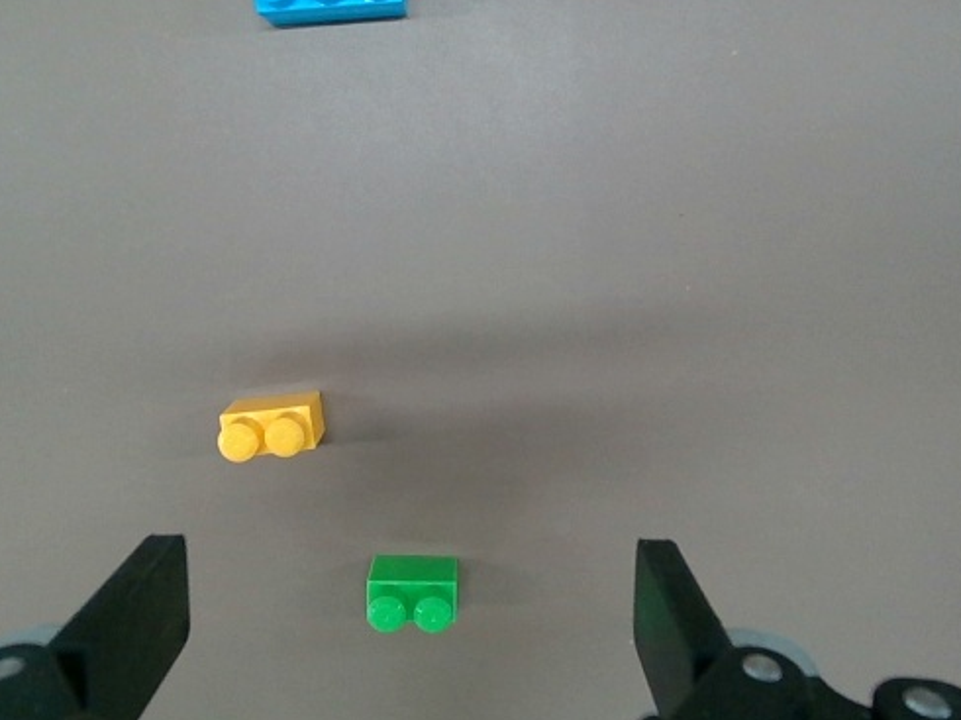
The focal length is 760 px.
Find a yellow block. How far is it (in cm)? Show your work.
Location: (285, 426)
Edge pixels: (220, 433), (322, 421)
Size in pixels = √((322 − 220)² + (433 − 421)²) = 103 px
Actual size ≈ 6.7 cm
Distance from the camera = focal length × actual size / size in pixels = 760 × 6.7 / 103 = 49.4 cm
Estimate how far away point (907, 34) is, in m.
0.52
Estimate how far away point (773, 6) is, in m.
0.52
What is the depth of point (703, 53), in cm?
52.3
